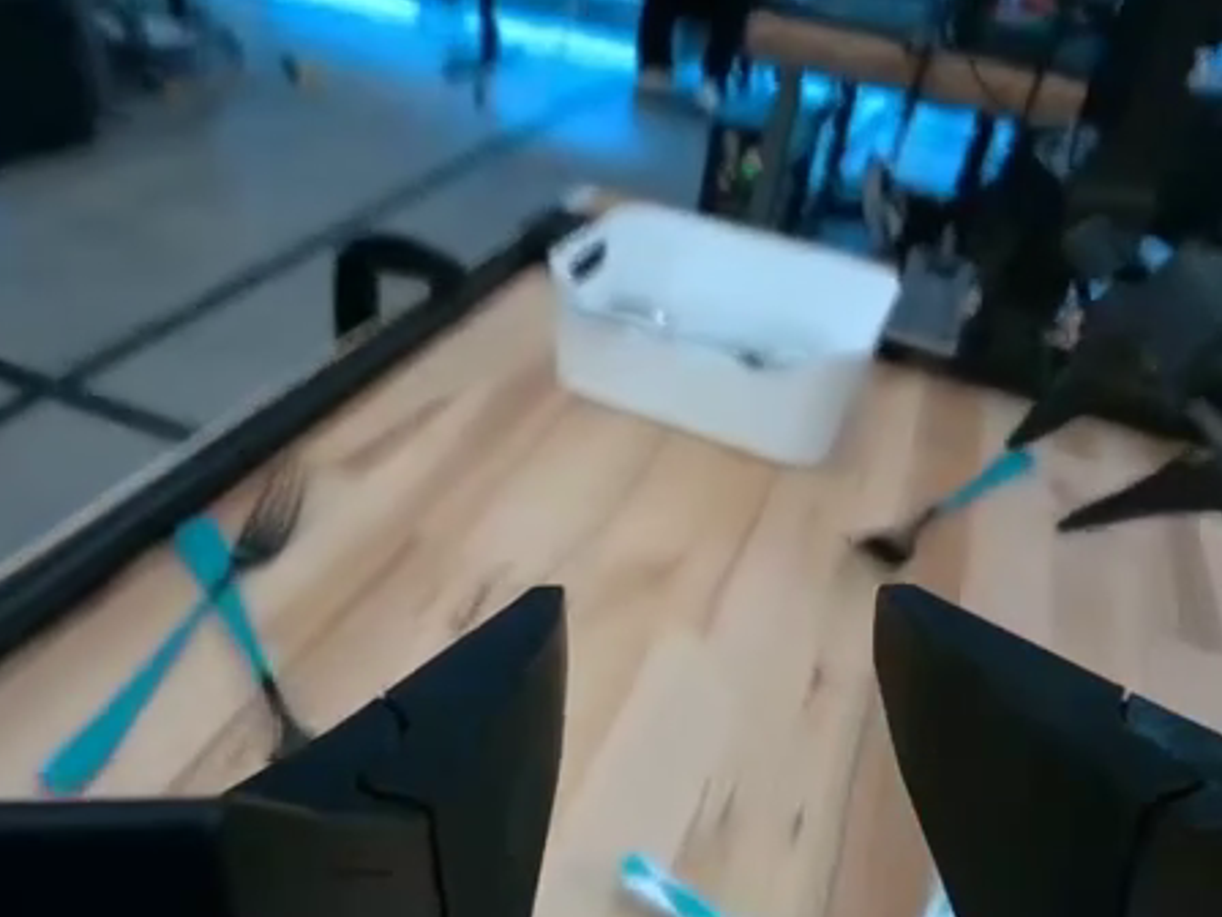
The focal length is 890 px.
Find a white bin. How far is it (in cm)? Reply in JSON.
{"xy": [721, 315], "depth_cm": 61.0}
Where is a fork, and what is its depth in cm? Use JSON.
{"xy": [83, 754], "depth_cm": 31.6}
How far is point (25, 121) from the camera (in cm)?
296.1
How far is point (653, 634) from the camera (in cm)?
40.3
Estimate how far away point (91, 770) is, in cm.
31.2
